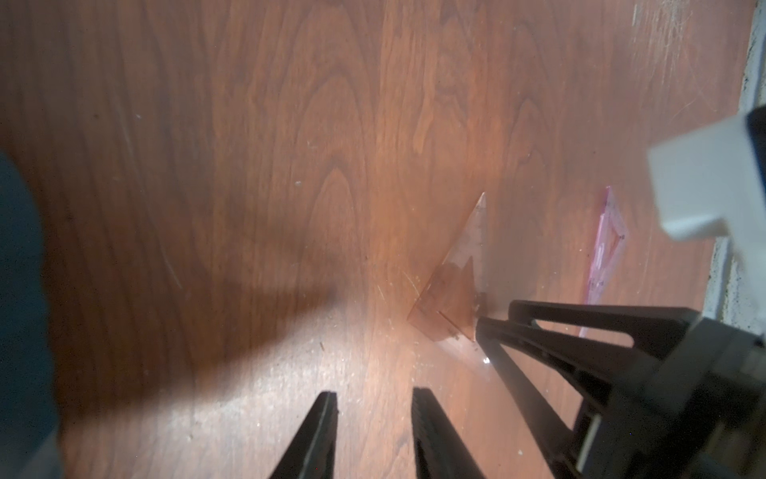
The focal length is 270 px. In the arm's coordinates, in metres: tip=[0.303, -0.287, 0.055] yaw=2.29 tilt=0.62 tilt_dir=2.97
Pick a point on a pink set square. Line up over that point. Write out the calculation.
Pink set square: pixel (605, 248)
Where the gripper would land: (337, 345)
Gap right in the picture ≈ 0.254 m
Gap up in the picture ≈ 0.030 m
Picture right, in the arm's axes = (cos(yaw), sin(yaw)) = (cos(2.29), sin(2.29)) = (-0.659, 0.752)
Picture up, in the arm's axes = (-sin(yaw), cos(yaw)) = (-0.752, -0.659)
Move = gap right × picture right + gap up × picture up = 0.254 × (-0.659, 0.752) + 0.030 × (-0.752, -0.659) = (-0.190, 0.171) m
New position = tip + move = (0.303, -0.287) + (-0.190, 0.171) = (0.113, -0.116) m
Length of the move = √((-0.190)² + 0.171²) = 0.256 m
Lined up before moving (within 0.02 m)? 0.256 ≥ 0.02, so no
